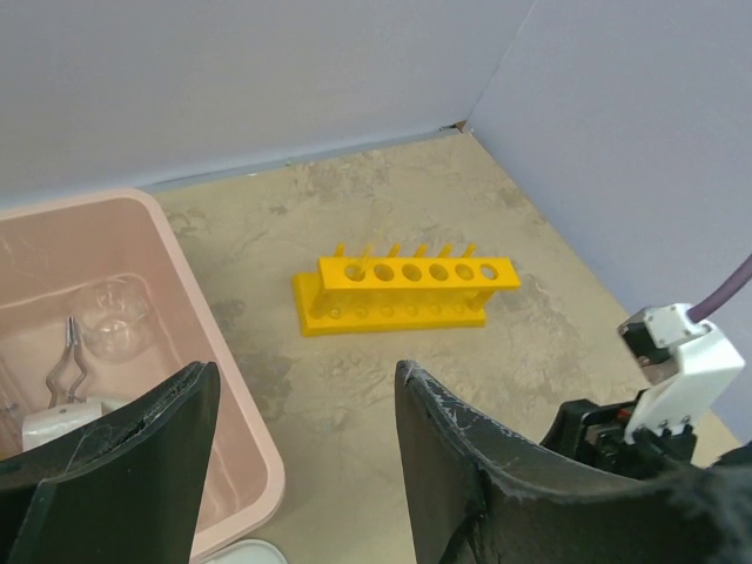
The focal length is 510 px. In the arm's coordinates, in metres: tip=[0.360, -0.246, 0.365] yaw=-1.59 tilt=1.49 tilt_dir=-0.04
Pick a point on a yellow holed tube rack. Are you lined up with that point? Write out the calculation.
Yellow holed tube rack: at (391, 293)
Where the gripper would land if lowered straight down: (235, 526)
Gap right in the image ≈ 0.138 m
Gap up in the image ≈ 0.242 m
Image right, in the arm's axes = (cos(yaw), sin(yaw)) = (cos(-1.59), sin(-1.59)) = (-0.019, -1.000)
Image up, in the arm's axes = (-sin(yaw), cos(yaw)) = (1.000, -0.019)
Move = gap right × image right + gap up × image up = 0.138 × (-0.019, -1.000) + 0.242 × (1.000, -0.019) = (0.239, -0.143) m
Goal = tip + move = (0.360, -0.246) + (0.239, -0.143) = (0.599, -0.389) m
Distance to move = √(0.239² + (-0.143)²) = 0.279 m
Lined up (within 0.02 m)? 0.279 ≥ 0.02, so no
